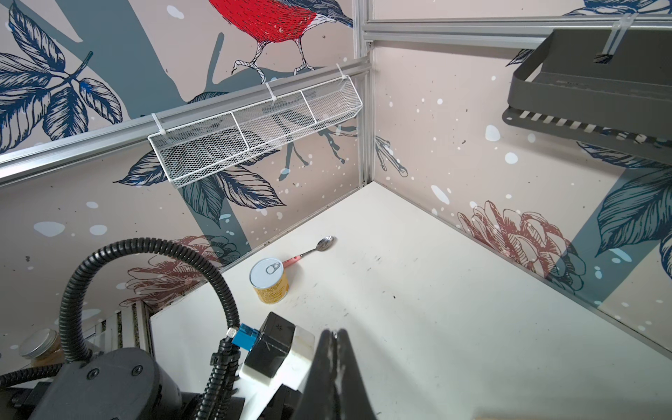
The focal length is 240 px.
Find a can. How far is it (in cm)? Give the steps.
Location: (269, 282)
Edges: (253, 287), (285, 275)
Size in the image = sqrt((285 - 253)^2 + (287 - 275)^2) = 34 px
Physical size: about 7.0 cm
Distance = focal length * physical size / size in the image = 240 * 7.0 / 34 = 49.4 cm
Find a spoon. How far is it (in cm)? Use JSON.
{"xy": [325, 242], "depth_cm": 63.4}
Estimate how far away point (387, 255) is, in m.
0.59
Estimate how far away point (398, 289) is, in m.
0.52
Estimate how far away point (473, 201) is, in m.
0.60
